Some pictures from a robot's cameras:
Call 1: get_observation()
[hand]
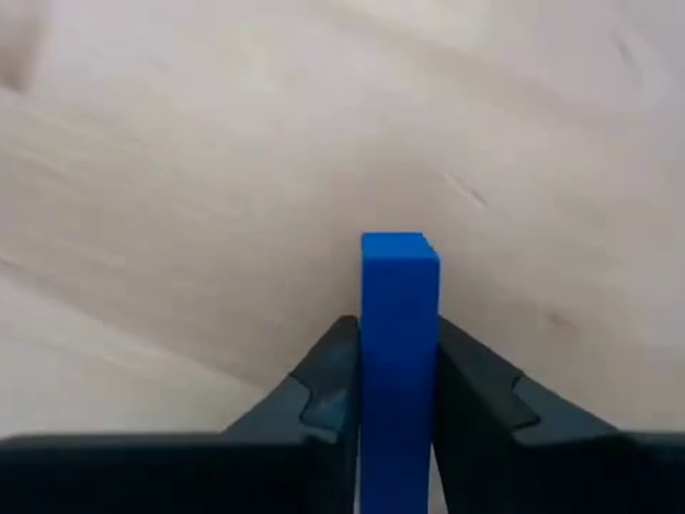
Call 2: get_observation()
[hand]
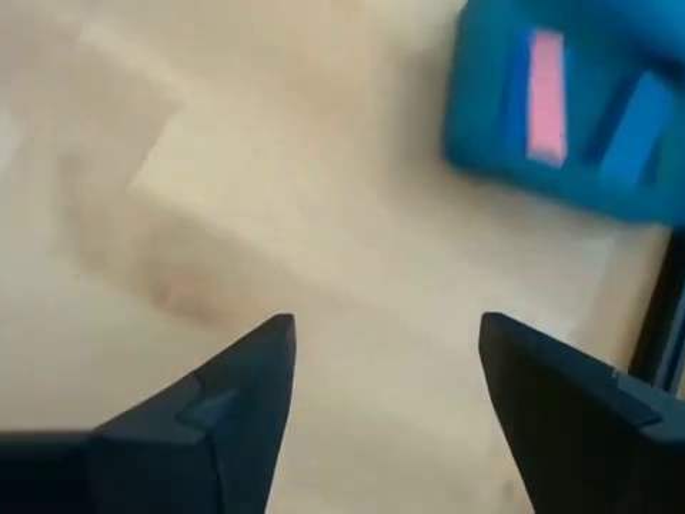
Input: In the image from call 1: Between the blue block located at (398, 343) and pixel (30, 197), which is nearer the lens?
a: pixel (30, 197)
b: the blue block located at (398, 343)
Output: b
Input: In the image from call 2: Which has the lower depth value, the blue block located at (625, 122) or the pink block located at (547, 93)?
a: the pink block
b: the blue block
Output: a
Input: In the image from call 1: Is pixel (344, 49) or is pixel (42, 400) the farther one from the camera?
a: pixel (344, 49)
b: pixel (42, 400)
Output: b
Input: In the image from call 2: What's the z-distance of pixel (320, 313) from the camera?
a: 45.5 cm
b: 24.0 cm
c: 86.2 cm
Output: b
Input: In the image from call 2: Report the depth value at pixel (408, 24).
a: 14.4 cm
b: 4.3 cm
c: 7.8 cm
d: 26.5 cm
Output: d
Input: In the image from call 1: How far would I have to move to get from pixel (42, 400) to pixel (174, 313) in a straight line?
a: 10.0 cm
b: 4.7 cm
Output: b
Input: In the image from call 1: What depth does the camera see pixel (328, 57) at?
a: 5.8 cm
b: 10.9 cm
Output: b
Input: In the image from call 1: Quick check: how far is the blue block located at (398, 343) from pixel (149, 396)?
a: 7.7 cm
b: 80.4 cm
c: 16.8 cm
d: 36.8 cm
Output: a
